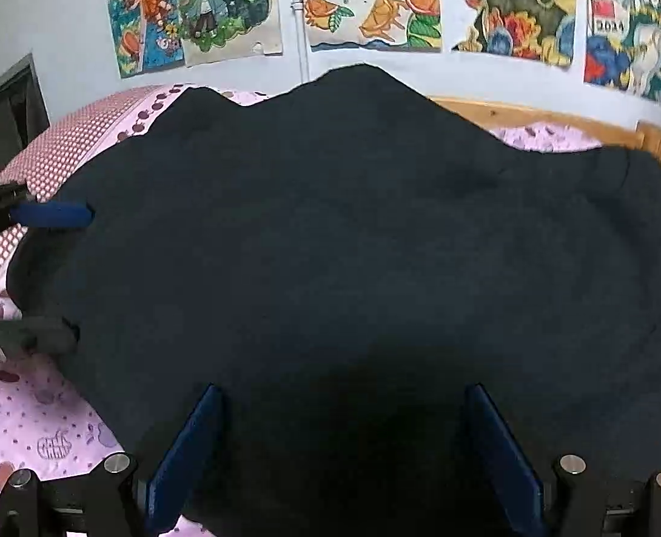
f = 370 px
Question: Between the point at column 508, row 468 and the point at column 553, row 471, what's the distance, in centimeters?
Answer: Looks like 1.3cm.

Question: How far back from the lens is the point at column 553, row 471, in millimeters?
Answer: I'd say 63mm.

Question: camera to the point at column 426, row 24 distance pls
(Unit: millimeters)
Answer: About 573mm from the camera.

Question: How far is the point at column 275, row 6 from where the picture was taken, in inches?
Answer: I'd estimate 24.6in.

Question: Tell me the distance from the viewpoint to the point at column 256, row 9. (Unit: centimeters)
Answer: Approximately 63.6cm.

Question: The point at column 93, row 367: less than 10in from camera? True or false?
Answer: True

